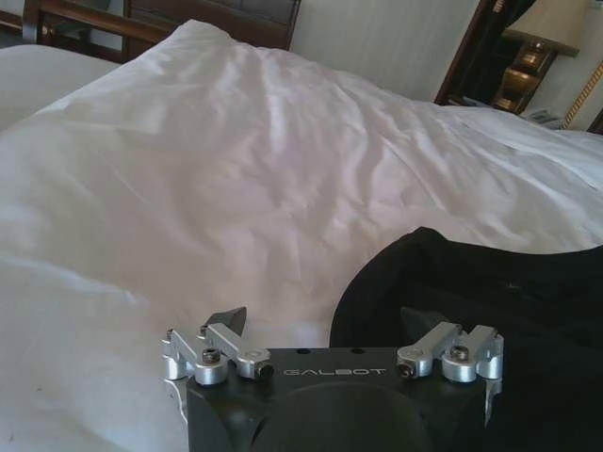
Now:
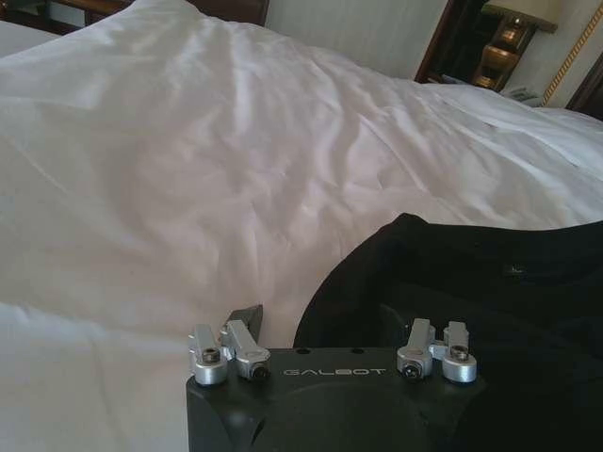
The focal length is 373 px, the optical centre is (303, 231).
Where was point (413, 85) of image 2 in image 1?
[433, 107]
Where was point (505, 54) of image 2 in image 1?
[526, 77]
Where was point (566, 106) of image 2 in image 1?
[588, 129]
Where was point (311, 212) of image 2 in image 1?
[341, 226]
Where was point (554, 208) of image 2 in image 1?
[569, 229]
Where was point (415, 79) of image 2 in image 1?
[436, 101]
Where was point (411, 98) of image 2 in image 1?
[431, 121]
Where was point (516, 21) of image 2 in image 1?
[537, 45]
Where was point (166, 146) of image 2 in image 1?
[215, 165]
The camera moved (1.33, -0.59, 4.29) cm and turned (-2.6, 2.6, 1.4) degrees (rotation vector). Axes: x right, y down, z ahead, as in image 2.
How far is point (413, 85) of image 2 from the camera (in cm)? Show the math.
In image 1: (433, 107)
Lens distortion: small
With the camera's turn undone = (433, 107) rotated by (2.6, -2.6, -1.4) degrees = (413, 87)
Parallax in y = 87 - 85 = 2 px, too small to triangulate
Depth ~ 142.0 cm
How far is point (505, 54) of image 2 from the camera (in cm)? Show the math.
In image 1: (526, 77)
Lens distortion: small
With the camera's turn undone = (526, 77) rotated by (2.6, -2.6, -1.4) degrees = (504, 56)
Parallax in y = 56 - 54 = 2 px, too small to triangulate
Depth ~ 214.5 cm
